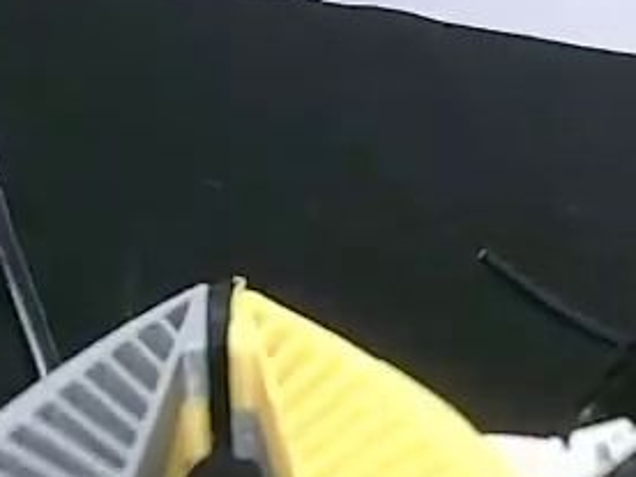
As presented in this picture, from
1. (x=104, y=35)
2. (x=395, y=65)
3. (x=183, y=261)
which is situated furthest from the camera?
(x=395, y=65)

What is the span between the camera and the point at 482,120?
393mm

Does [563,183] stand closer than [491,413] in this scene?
No

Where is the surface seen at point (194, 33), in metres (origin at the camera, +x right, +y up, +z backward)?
(-0.043, 0.072, -0.360)

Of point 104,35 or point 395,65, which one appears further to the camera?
point 395,65

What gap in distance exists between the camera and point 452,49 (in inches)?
16.59

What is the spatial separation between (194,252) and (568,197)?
0.510 ft

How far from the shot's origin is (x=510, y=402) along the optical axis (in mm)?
303

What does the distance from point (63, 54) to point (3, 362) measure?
0.119 meters

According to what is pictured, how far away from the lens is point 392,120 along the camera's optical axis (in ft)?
1.213

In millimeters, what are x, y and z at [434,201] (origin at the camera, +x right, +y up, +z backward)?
(39, 12, -349)

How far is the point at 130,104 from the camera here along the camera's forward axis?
32.1 centimetres

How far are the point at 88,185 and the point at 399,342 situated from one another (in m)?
0.098

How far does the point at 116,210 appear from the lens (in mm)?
288

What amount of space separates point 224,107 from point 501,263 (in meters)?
0.102

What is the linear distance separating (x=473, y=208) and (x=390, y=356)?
0.081 metres

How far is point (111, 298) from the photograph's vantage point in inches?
10.56

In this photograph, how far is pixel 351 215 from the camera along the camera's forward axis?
327 mm

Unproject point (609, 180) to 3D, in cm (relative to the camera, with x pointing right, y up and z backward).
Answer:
(11.0, 2.2, -40.0)

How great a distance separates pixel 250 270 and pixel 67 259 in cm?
5.2

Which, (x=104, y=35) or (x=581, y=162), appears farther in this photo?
(x=581, y=162)

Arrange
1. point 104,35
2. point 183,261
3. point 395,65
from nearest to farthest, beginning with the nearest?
point 183,261 < point 104,35 < point 395,65

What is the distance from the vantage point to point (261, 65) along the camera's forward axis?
362mm
